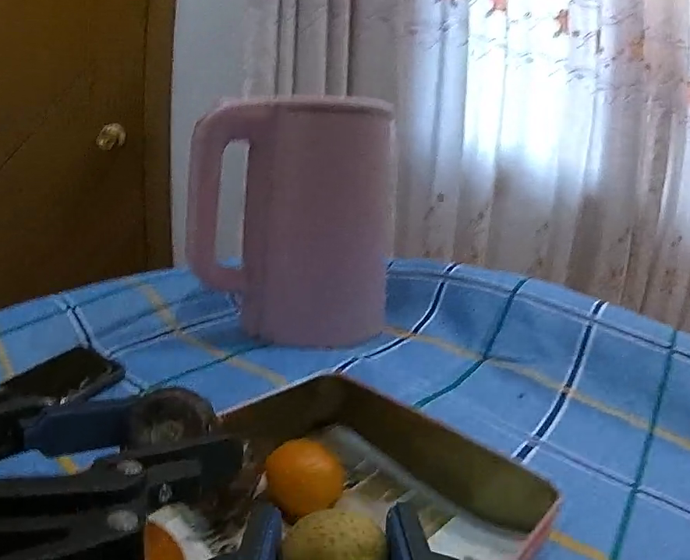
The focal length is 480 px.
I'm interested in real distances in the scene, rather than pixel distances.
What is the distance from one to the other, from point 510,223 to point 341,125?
948mm

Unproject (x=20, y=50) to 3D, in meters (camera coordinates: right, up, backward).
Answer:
(-0.647, 0.532, -0.750)

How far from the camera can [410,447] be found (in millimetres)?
237

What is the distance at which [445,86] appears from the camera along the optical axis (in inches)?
39.89

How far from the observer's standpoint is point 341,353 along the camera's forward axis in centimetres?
40.0

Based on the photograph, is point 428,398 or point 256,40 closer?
point 428,398

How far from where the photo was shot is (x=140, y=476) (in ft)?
0.331

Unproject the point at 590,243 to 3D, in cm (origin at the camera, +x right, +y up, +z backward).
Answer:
(71.2, 14.0, -127.7)

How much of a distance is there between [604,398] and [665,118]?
1.327m

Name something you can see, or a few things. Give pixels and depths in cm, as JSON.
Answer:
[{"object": "yellow-green fruit", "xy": [334, 553], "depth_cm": 9.4}, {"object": "tin", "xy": [449, 454], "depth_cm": 21.9}]

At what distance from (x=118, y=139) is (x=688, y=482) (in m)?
1.090

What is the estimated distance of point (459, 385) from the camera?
0.353 metres

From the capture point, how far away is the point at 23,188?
83.7 centimetres

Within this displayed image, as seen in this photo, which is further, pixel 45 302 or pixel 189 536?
pixel 45 302

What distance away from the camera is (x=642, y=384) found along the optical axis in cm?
32.3

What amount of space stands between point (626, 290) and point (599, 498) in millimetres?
1303

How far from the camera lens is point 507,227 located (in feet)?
3.986

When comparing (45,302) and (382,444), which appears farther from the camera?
(45,302)
